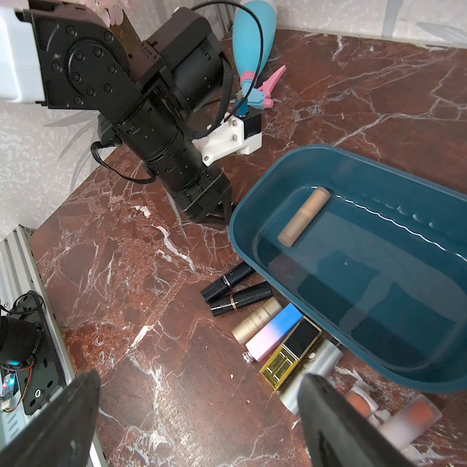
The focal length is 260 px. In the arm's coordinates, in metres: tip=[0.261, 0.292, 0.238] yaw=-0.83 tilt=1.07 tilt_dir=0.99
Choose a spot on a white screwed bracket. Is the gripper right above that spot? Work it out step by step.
White screwed bracket: pixel (229, 139)
Going straight down, the gripper lands at: (284, 399)
Gap right in the picture: about -0.012 m
Gap up in the picture: about 0.264 m
Picture right, in the arm's axes = (cos(yaw), sin(yaw)) = (cos(-0.83), sin(-0.83)) = (0.675, -0.738)
Picture up, in the arm's axes = (-sin(yaw), cos(yaw)) = (0.738, 0.675)
Move = gap right * picture right + gap up * picture up = -0.012 * (0.675, -0.738) + 0.264 * (0.738, 0.675) = (0.187, 0.187) m
New position = tip + move = (0.261, 0.292) + (0.187, 0.187) = (0.448, 0.479) m
Length of the move = sqrt(0.187^2 + 0.187^2) = 0.264 m
Lined up (within 0.02 m)? 0.264 >= 0.02, so no
